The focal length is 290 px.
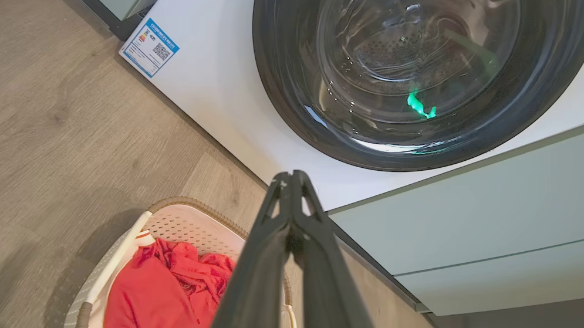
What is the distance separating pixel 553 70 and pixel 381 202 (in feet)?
1.469

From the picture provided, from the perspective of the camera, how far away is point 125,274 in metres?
0.406

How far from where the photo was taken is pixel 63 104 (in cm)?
48.0

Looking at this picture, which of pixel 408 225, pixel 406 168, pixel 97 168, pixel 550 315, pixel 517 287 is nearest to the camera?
pixel 97 168

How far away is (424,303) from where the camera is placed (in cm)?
119.4

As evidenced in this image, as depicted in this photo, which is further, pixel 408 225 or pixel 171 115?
pixel 408 225

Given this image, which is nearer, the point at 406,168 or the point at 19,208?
the point at 19,208

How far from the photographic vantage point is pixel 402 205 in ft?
2.419

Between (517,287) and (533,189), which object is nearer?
(533,189)

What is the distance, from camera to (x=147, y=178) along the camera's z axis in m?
0.548

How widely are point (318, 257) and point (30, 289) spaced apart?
483 millimetres

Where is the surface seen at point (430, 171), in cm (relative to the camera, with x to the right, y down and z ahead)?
(29.8, 1.6, 61.3)

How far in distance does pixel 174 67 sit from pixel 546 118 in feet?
2.253

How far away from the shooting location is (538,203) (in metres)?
0.651

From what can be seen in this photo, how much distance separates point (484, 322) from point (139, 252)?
1.457m

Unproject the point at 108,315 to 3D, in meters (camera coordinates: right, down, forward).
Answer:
(-0.240, 0.200, 0.387)

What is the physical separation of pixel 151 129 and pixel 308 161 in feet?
1.111

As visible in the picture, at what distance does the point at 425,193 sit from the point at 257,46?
0.517 m

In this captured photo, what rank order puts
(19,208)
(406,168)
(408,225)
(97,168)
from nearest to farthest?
1. (19,208)
2. (97,168)
3. (406,168)
4. (408,225)

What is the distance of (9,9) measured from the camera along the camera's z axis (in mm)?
460

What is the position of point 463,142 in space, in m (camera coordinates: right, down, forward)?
(0.309, -0.038, 0.505)

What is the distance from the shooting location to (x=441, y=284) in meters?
1.040

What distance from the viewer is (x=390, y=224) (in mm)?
812
